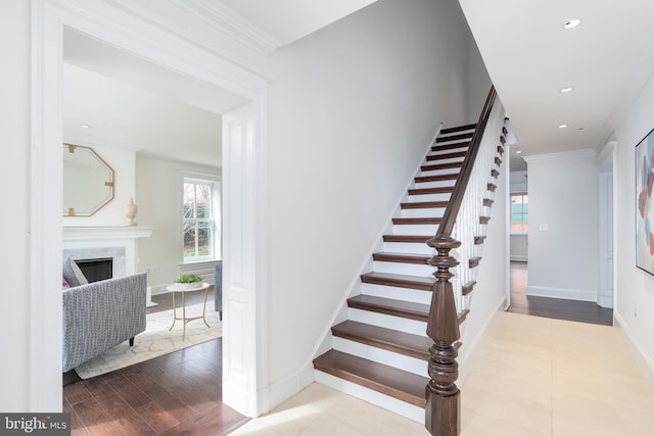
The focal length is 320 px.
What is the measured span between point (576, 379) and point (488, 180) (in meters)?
2.00

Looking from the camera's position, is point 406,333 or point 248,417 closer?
point 248,417

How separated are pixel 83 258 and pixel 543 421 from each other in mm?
5453

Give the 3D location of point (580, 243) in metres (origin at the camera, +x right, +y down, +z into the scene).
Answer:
(4.14, 0.42, 5.19)

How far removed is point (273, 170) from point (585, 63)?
2472 millimetres

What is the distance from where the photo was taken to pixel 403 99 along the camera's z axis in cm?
396

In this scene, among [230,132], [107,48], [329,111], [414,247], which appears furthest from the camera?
[414,247]

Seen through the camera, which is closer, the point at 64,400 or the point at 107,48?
the point at 107,48

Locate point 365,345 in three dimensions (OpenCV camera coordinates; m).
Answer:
(0.30, 0.98, 2.45)

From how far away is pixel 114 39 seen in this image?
1.37 metres

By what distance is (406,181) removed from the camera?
4051mm

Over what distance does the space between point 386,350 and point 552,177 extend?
192 inches

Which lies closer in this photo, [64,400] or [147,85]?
[147,85]

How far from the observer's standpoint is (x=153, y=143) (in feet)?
15.7

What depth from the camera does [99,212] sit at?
4754mm

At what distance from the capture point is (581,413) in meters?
1.98

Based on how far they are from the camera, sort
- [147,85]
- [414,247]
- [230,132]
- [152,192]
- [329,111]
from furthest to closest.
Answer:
[152,192] > [414,247] > [329,111] > [230,132] > [147,85]

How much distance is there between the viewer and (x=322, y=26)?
190 cm

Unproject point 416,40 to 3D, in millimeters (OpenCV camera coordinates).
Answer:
(1232, -2450, 4387)

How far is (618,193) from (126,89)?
526cm

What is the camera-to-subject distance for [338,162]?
9.04 feet

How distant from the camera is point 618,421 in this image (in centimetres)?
192

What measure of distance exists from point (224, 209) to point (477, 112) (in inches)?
263
